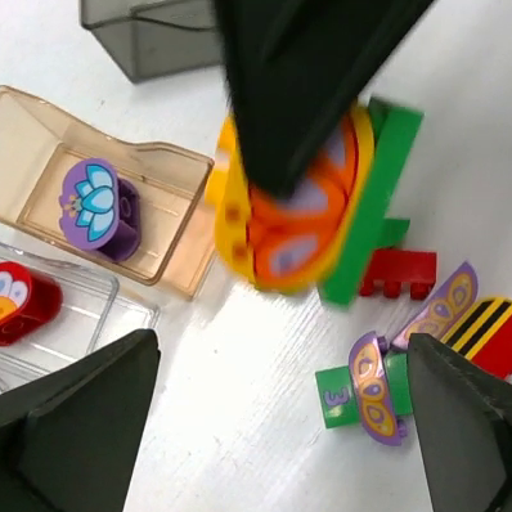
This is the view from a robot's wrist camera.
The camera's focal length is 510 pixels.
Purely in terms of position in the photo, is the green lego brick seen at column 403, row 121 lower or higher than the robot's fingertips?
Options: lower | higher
higher

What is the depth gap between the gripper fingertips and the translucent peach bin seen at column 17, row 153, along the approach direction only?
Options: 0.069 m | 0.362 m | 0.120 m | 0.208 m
0.208 m

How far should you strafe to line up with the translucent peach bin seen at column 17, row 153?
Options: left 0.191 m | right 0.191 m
left 0.191 m

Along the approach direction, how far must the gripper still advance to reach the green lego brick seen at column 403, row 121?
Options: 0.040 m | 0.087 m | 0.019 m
0.040 m

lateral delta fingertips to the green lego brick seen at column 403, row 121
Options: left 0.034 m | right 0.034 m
right 0.034 m

